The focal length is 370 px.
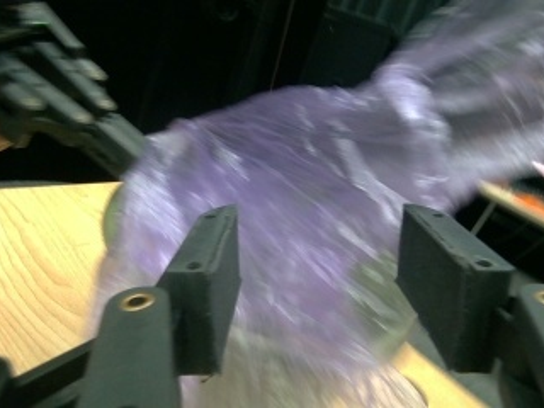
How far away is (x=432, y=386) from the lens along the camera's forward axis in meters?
0.464

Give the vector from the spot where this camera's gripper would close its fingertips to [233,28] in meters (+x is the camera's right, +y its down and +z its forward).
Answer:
(-0.169, -0.727, 1.404)

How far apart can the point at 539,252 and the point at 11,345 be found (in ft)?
6.726

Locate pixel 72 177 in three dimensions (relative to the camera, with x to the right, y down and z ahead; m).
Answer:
(-0.796, -0.105, 1.502)

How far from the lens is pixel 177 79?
1.527 meters

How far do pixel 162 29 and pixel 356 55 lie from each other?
2.540 feet

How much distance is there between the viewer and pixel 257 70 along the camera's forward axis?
1.557 meters

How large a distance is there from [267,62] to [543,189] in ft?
4.366

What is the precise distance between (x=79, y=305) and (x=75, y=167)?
126.5 cm

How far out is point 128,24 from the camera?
52.21 inches

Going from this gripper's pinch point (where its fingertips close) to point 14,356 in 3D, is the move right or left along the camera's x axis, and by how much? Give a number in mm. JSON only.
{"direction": "left", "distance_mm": 235}

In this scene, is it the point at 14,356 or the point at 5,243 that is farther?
the point at 5,243

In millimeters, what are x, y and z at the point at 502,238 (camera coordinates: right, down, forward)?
(1157, 175, 1802)

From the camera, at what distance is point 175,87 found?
5.060 feet

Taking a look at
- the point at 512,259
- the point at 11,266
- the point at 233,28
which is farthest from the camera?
the point at 512,259

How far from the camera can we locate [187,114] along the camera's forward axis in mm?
1632

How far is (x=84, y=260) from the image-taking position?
0.456m

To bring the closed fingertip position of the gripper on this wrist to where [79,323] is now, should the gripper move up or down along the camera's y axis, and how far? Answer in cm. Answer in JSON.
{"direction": "down", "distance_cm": 11.3}

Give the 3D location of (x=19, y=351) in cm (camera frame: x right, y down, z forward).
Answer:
(-22.1, 12.9, 33.1)

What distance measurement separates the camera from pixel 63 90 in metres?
0.209

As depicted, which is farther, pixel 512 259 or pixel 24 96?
pixel 512 259

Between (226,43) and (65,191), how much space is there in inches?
45.95

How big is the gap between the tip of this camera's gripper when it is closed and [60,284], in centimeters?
39.6

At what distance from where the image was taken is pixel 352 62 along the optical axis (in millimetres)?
1539

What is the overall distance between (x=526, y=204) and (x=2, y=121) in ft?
5.178

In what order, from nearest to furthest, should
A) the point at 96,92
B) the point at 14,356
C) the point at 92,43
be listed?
the point at 96,92, the point at 14,356, the point at 92,43

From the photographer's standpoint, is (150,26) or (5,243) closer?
(5,243)
